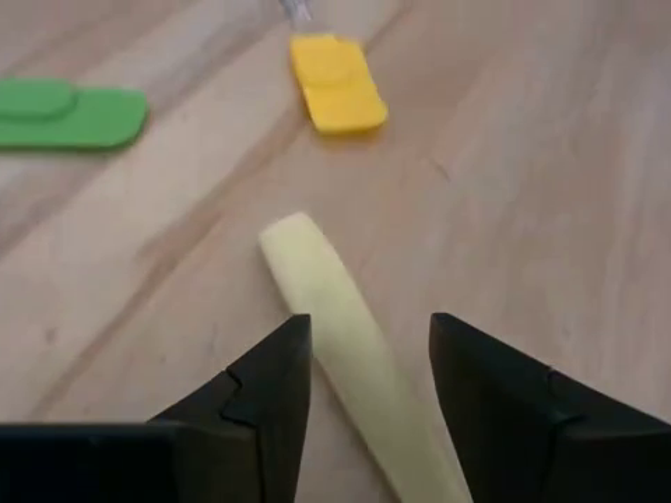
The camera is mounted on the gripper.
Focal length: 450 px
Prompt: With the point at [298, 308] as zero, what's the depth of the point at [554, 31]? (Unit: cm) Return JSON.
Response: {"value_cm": 9.9}

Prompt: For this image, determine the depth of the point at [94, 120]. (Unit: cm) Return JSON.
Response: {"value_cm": 16.7}

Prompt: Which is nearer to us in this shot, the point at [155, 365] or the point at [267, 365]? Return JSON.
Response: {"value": "point at [267, 365]"}

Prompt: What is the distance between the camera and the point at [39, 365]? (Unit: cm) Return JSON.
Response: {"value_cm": 11.9}

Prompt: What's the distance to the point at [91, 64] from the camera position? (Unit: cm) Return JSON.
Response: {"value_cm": 19.2}

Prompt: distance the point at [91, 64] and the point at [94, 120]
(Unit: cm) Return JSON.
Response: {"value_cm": 4.2}

